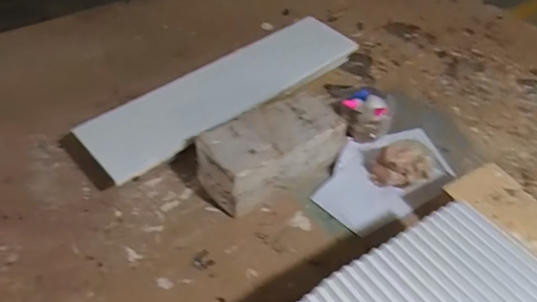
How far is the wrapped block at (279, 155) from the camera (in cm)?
72.5
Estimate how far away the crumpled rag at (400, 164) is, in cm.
74.1
